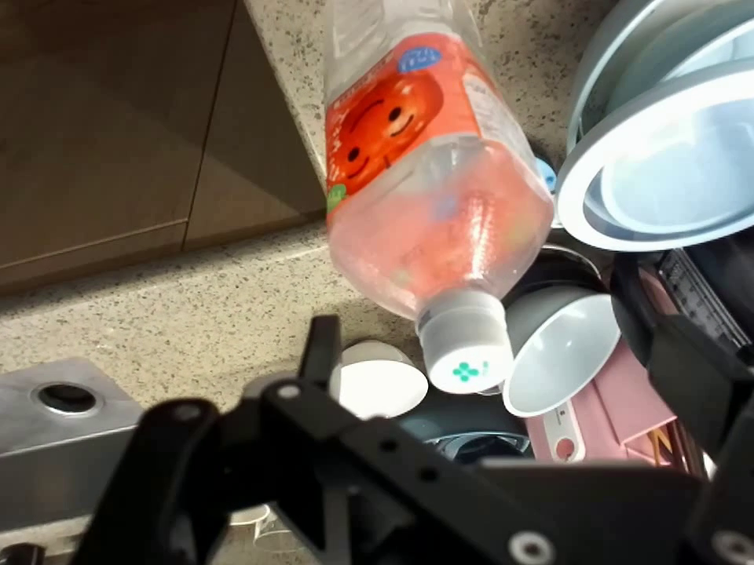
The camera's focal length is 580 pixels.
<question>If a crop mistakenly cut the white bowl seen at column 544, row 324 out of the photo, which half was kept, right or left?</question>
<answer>Left</answer>
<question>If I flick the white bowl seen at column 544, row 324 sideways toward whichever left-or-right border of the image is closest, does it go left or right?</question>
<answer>Right</answer>
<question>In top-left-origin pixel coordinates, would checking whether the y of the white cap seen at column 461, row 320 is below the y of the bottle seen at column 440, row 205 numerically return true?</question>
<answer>No</answer>
